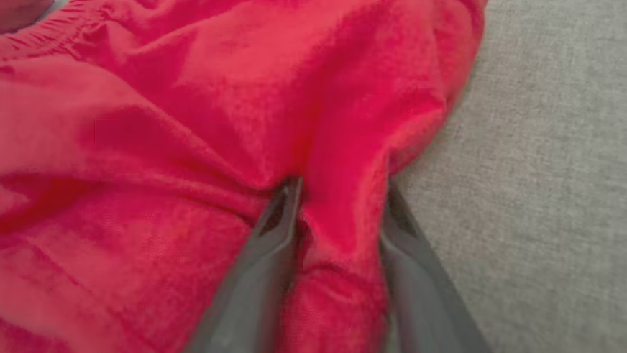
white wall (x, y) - not in view
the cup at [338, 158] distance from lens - no cup visible
depth at point [615, 286] - 73 millimeters
the shorts at [176, 92] z-depth - 111 millimeters
farther object (point [149, 1] | point [359, 163]) - point [149, 1]
